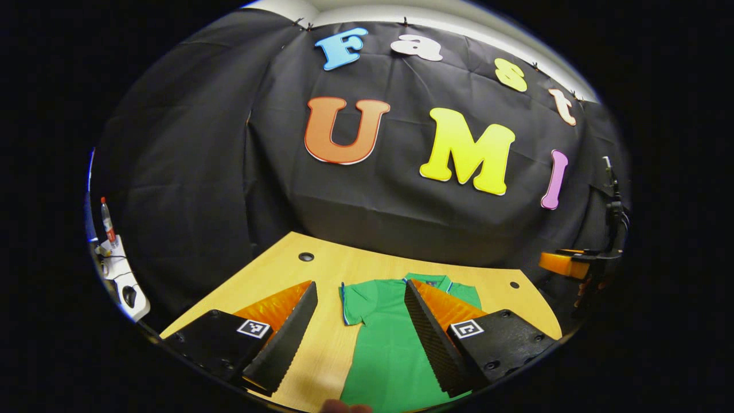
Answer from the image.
In this image, the depth of the spot at (x=253, y=269) is roughly forty-two centimetres.
The straight-line distance between the spot at (x=486, y=269) and the spot at (x=417, y=258) is thirty-two centimetres.
Of the spot at (x=303, y=268) and the spot at (x=321, y=310), the one in front from the camera's view is the spot at (x=321, y=310).
The spot at (x=348, y=267) lies at roughly fifty-four centimetres from the camera.
The Euclidean distance from the spot at (x=321, y=310) to the spot at (x=348, y=267) measures twenty-one centimetres.
Between the spot at (x=417, y=258) and the spot at (x=360, y=115), the greater distance from the camera belongs to the spot at (x=417, y=258).
